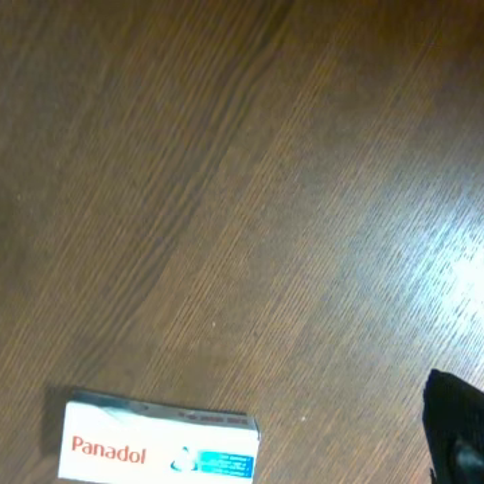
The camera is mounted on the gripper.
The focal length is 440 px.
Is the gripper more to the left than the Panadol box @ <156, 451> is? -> no
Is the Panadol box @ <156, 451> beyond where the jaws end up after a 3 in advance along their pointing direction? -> yes
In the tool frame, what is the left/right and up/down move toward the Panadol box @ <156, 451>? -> left: 0.6 in; down: 6.1 in
